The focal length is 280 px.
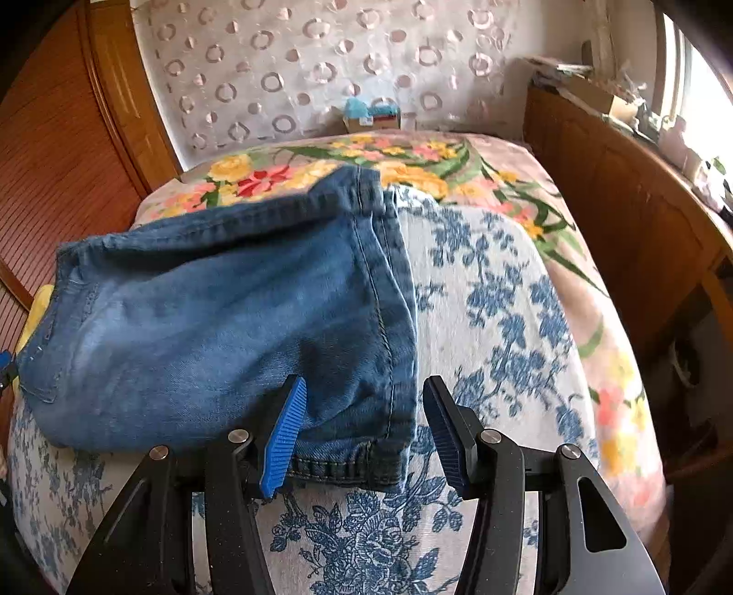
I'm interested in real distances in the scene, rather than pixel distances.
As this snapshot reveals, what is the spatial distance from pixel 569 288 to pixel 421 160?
2.013 feet

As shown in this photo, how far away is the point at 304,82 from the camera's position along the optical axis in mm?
1214

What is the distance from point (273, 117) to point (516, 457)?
76.44 inches

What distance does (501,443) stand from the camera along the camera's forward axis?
0.235 ft

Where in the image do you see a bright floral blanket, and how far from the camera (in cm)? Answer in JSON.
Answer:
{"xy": [412, 156], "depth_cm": 83.3}

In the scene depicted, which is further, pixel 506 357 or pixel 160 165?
pixel 160 165

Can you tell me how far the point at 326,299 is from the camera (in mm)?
166

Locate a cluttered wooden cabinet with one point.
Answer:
[619,206]

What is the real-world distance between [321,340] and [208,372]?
6.6 cm

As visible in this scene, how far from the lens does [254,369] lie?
0.143 metres

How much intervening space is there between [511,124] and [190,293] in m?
1.937

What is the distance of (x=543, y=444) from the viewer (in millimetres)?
115

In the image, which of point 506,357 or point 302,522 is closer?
point 302,522

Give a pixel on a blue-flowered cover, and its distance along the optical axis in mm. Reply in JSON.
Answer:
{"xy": [504, 298], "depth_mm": 168}

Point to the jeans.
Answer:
[206, 321]

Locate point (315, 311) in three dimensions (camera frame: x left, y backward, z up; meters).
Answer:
(0.026, -0.163, 0.004)

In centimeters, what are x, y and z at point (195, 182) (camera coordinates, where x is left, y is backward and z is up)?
(61.7, -84.7, 50.8)

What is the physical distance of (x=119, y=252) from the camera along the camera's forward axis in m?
0.183

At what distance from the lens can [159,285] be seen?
0.557 feet

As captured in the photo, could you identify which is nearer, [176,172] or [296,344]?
[296,344]

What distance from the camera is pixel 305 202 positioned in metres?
0.191
